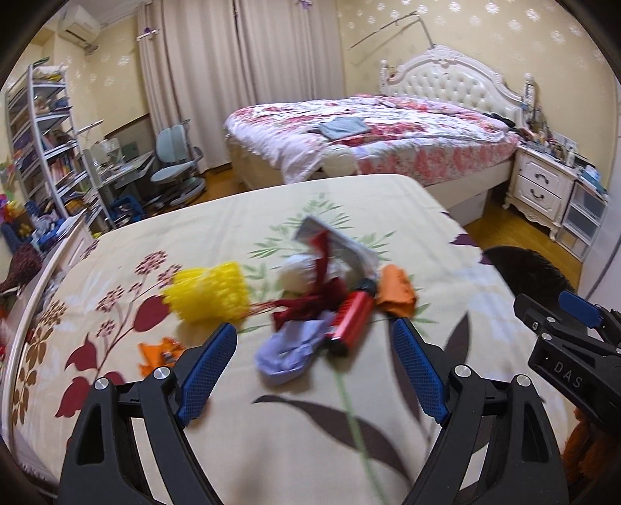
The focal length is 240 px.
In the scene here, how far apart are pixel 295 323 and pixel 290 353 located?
0.079 feet

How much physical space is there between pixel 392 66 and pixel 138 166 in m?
2.939

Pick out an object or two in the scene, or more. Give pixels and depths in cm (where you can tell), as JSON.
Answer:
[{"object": "grey packet", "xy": [342, 245], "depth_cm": 20.4}, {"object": "red box", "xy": [353, 317], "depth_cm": 17.2}, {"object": "floral-sheeted bed", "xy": [272, 447], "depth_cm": 12.1}, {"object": "orange wrapper", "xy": [396, 289], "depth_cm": 19.4}, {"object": "yellow foam net", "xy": [212, 291]}, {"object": "white nightstand", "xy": [543, 187]}]

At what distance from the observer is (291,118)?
1144mm

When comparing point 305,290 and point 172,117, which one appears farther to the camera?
point 172,117

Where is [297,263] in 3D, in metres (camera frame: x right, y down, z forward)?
(-0.012, 0.002, 0.198)

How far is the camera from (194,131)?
7.118ft

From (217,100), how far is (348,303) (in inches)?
112.61

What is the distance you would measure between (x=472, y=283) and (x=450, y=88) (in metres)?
2.466

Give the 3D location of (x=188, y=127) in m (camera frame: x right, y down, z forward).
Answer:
(-1.346, -1.450, 2.048)

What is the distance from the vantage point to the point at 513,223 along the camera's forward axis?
4.149ft

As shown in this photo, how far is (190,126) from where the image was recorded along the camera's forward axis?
2.108 m

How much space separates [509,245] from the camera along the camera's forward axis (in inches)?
43.99

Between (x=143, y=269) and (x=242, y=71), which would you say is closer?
(x=143, y=269)

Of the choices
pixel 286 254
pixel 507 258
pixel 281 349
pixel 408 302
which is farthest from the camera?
pixel 507 258

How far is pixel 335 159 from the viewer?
22.49 inches

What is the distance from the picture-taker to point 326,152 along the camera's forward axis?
0.578 meters

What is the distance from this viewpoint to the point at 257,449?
0.119 metres
